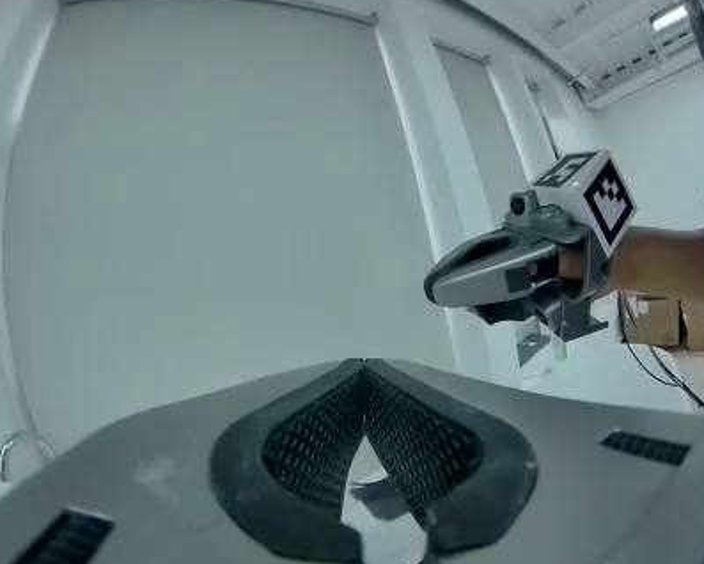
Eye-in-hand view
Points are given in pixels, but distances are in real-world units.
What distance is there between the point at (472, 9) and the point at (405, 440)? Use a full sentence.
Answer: The segment joining the point at (472, 9) and the point at (405, 440) has a length of 1.546 metres.
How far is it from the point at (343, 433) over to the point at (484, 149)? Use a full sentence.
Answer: The distance of the point at (343, 433) from the point at (484, 149) is about 1.170 metres.
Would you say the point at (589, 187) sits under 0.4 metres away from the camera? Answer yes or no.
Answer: Yes.
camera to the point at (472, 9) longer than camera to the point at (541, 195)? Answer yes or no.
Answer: Yes.
